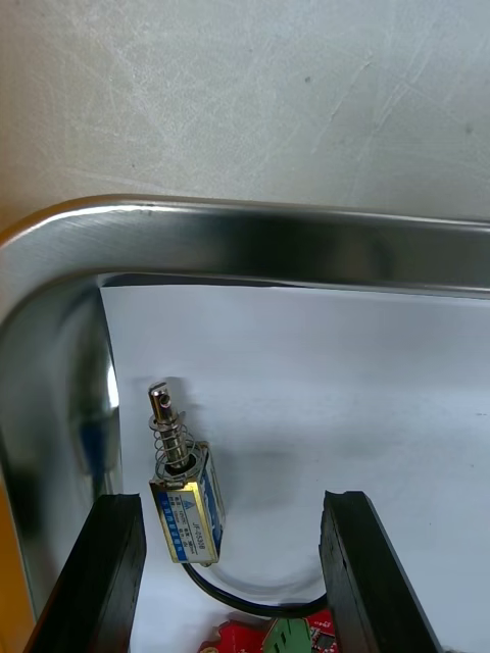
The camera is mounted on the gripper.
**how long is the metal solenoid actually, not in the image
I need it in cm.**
5.2

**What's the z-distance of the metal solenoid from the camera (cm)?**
10.1

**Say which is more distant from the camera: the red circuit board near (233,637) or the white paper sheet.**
red circuit board

